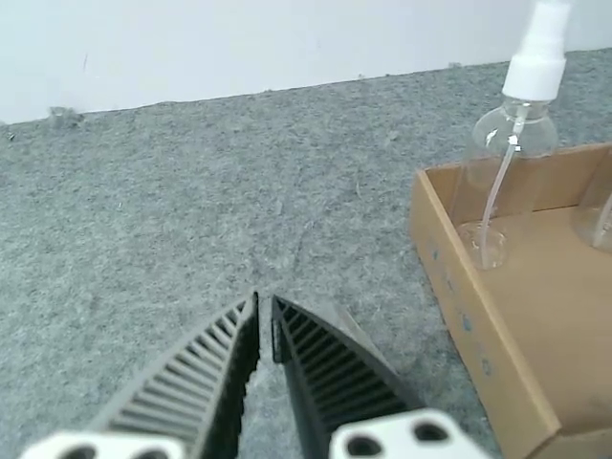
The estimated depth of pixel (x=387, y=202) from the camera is 39 centimetres.
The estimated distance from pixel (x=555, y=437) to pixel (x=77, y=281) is 34 centimetres.
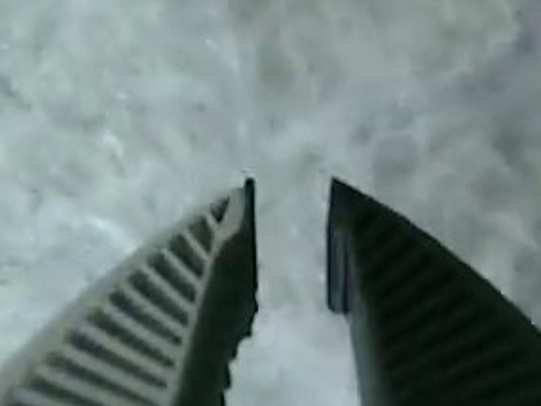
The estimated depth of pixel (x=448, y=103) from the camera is 15 centimetres.
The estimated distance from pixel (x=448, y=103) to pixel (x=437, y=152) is 1 centimetre.
